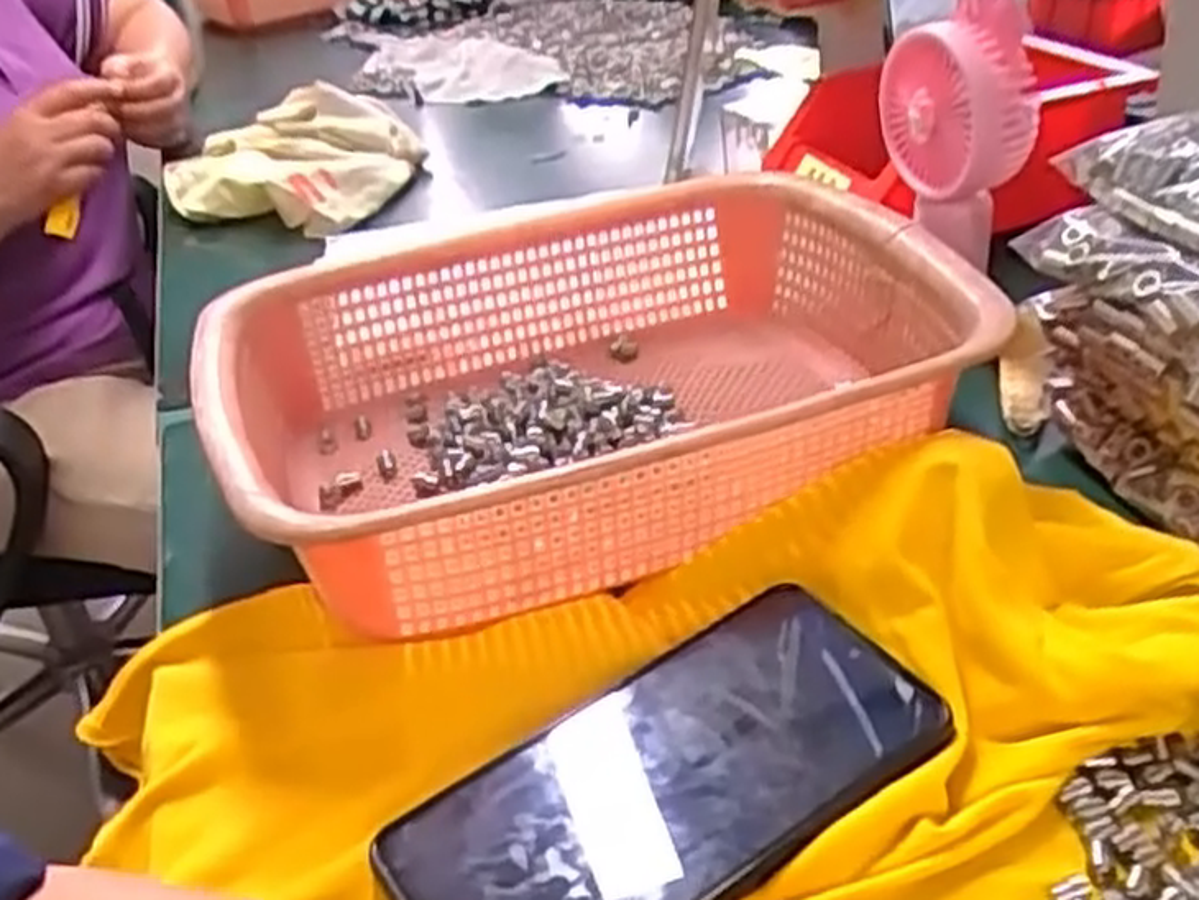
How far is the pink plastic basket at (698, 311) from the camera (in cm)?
48.8
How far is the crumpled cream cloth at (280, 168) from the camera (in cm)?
85.9
